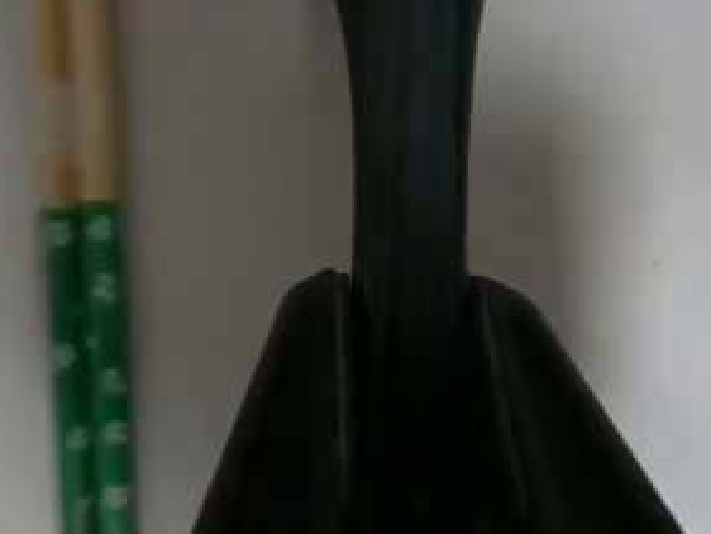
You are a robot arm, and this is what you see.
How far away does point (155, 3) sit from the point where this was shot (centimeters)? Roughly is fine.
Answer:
Approximately 14 cm.
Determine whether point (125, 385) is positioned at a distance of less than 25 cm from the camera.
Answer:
yes
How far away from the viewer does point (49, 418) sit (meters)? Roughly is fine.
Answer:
Estimated at 0.15 m.
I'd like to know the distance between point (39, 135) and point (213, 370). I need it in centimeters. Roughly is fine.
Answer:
About 5 cm.
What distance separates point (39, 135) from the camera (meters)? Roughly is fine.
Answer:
Roughly 0.14 m from the viewpoint.
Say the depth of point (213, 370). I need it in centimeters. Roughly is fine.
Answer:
It's about 15 cm away.
